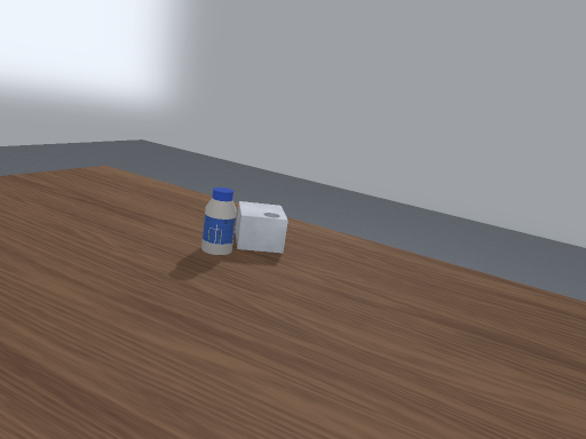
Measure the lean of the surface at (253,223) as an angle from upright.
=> 1 degree
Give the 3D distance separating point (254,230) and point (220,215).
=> 7 centimeters
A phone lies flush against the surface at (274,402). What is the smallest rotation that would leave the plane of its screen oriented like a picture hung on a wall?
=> 90 degrees
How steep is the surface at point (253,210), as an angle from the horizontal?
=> 1 degree
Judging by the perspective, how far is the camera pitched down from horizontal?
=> 16 degrees
